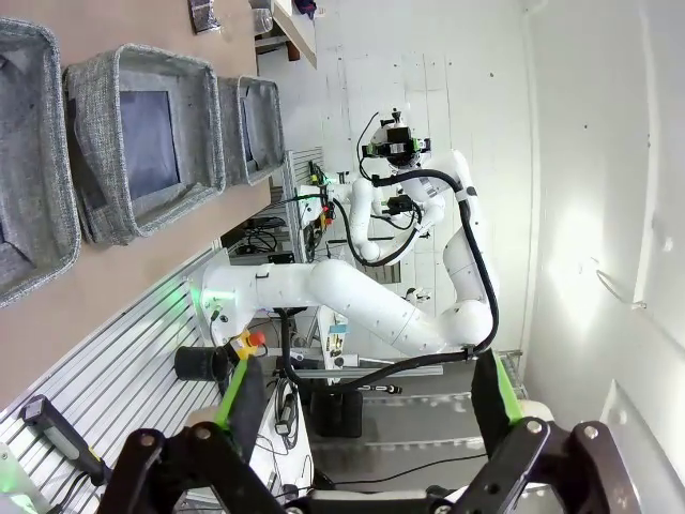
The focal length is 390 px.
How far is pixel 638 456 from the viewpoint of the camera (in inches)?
63.86

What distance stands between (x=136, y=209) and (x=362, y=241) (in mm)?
1580

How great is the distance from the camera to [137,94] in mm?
465

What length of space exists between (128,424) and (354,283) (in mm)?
560

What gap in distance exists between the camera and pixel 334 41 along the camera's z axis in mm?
3181

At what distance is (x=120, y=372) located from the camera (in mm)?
604

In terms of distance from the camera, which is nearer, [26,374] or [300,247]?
[26,374]

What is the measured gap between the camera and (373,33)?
3.119 m

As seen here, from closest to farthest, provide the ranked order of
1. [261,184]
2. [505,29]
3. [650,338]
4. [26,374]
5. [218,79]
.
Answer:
[26,374]
[218,79]
[261,184]
[650,338]
[505,29]

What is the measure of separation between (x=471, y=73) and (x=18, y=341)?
12.094ft

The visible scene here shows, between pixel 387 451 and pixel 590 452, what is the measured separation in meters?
3.461

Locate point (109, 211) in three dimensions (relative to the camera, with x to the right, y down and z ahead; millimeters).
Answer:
(-261, -57, 368)

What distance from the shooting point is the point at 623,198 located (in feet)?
6.210

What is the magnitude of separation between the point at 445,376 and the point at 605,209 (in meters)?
2.443

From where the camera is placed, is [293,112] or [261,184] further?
[293,112]

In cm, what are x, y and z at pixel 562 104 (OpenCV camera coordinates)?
(168.0, -124.7, 254.4)

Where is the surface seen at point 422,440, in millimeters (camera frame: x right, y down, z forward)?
(665, 1581, 3192)

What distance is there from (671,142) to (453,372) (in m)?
3.170

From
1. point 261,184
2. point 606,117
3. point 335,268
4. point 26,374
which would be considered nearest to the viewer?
point 26,374

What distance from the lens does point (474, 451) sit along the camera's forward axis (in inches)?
117.33

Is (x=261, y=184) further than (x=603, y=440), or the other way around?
(x=261, y=184)

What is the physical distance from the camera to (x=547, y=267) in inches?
126.94

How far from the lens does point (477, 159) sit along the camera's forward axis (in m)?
3.382
